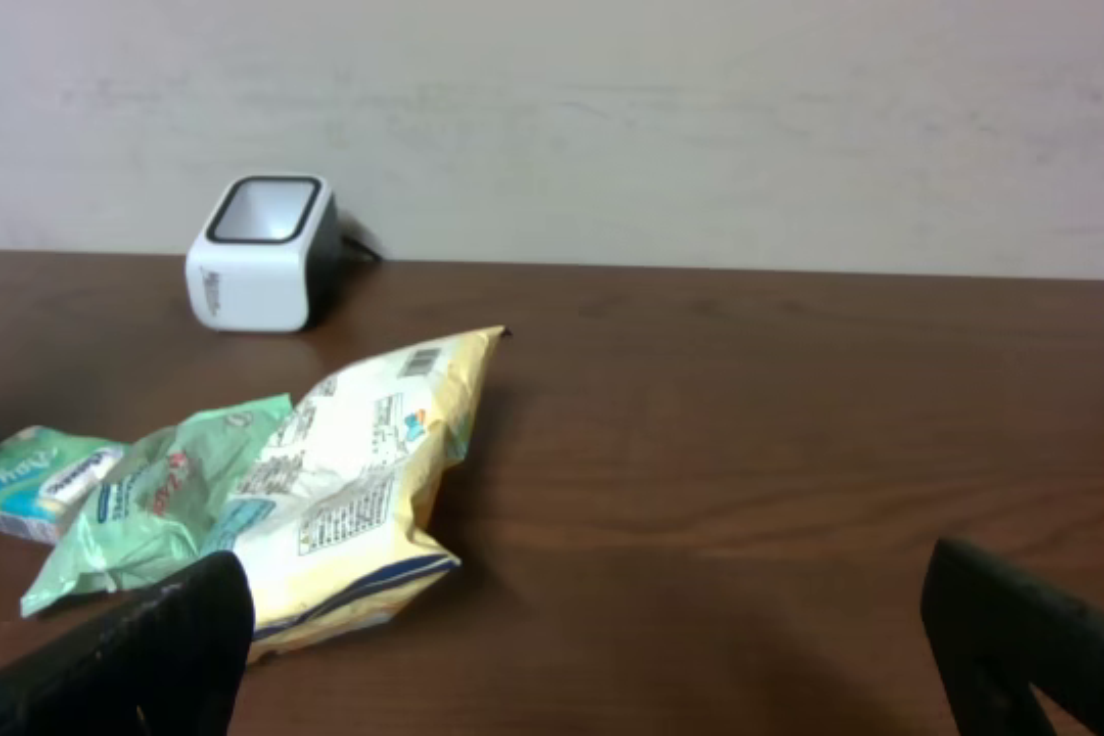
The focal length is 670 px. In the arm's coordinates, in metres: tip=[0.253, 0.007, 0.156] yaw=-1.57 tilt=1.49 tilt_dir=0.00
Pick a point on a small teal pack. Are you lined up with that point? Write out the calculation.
Small teal pack: at (17, 491)
Going straight down, the gripper lands: below the picture
Error right in the picture ≈ -0.260 m
Error up in the picture ≈ 0.170 m
Picture right, in the arm's axes = (cos(yaw), sin(yaw)) = (cos(-1.57), sin(-1.57)) = (0.001, -1.000)
Picture up, in the arm's axes = (-sin(yaw), cos(yaw)) = (1.000, 0.001)
Move = error right · picture right + error up · picture up = -0.260 · (0.001, -1.000) + 0.170 · (1.000, 0.001) = (0.170, 0.260) m
Goal = tip + move = (0.253, 0.007) + (0.170, 0.260) = (0.423, 0.267) m
Distance to move = √(0.170² + 0.260²) = 0.311 m
Lined up (within 0.02 m)? 0.311 ≥ 0.02, so no
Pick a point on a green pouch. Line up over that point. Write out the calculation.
Green pouch: at (135, 534)
Going straight down, the gripper lands: below the picture
Error right in the picture ≈ -0.183 m
Error up in the picture ≈ 0.137 m
Picture right, in the arm's axes = (cos(yaw), sin(yaw)) = (cos(-1.57), sin(-1.57)) = (0.001, -1.000)
Picture up, in the arm's axes = (-sin(yaw), cos(yaw)) = (1.000, 0.001)
Move = error right · picture right + error up · picture up = -0.183 · (0.001, -1.000) + 0.137 · (1.000, 0.001) = (0.137, 0.183) m
Goal = tip + move = (0.253, 0.007) + (0.137, 0.183) = (0.390, 0.190) m
Distance to move = √(0.137² + 0.183²) = 0.229 m
Lined up before the move (within 0.02 m)? 0.229 ≥ 0.02, so no
